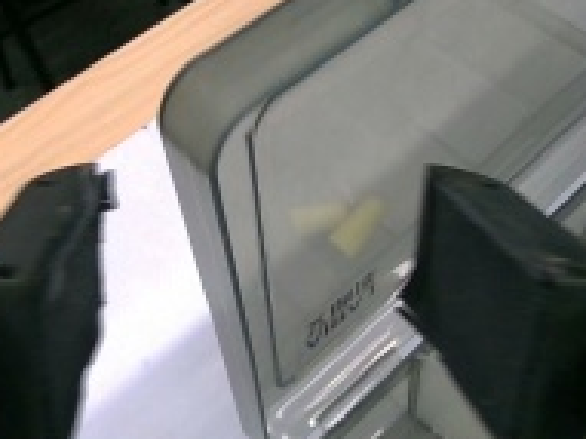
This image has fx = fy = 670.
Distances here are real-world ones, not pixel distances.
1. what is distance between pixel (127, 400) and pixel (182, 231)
~78mm
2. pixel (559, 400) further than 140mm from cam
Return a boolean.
False
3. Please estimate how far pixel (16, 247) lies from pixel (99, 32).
~1632mm
